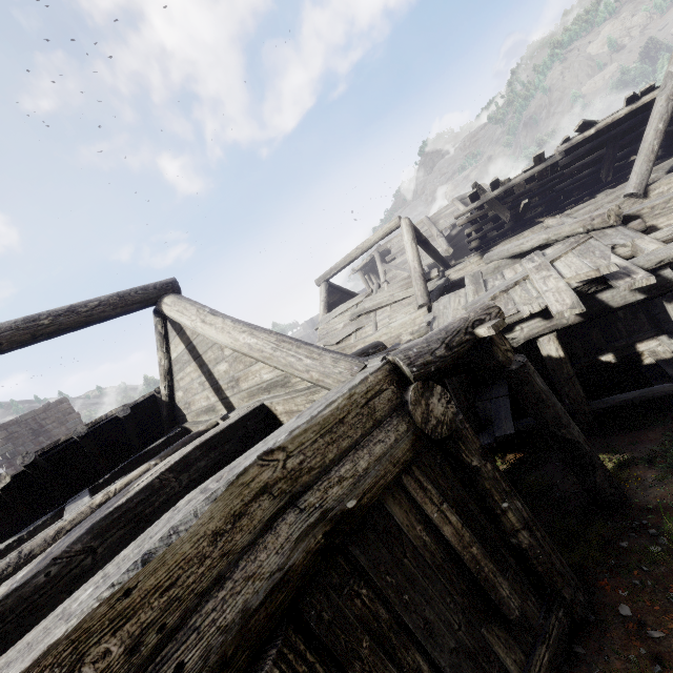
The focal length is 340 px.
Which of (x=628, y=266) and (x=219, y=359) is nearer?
(x=219, y=359)

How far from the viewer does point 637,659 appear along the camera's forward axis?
303 cm

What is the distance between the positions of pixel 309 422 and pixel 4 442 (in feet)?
83.5

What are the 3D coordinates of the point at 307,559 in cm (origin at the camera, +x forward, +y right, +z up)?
(215, -18, -143)

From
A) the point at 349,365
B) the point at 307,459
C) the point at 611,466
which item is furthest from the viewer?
the point at 611,466

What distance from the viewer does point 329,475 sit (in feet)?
8.09

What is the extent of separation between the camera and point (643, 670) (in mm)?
2939

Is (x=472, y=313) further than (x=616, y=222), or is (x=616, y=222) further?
(x=616, y=222)

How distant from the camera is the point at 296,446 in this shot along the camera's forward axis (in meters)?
2.42

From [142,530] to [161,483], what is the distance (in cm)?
47

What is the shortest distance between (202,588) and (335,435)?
1224 millimetres

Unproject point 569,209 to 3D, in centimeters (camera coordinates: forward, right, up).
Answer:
(1373, 950, 517)

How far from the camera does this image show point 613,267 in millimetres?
5703

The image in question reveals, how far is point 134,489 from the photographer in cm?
374

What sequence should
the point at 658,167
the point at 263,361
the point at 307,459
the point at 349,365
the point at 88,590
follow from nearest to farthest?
1. the point at 88,590
2. the point at 307,459
3. the point at 349,365
4. the point at 263,361
5. the point at 658,167

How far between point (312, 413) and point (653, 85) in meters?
15.2

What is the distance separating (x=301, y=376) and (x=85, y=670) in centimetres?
257

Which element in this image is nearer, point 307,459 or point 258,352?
point 307,459

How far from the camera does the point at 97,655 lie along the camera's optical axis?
5.06 feet

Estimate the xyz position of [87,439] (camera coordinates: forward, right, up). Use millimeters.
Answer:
(7281, -5381, -2219)

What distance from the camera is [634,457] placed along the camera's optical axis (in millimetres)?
5703

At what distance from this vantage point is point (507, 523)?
3.37 meters

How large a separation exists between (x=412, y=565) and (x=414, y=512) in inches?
14.7
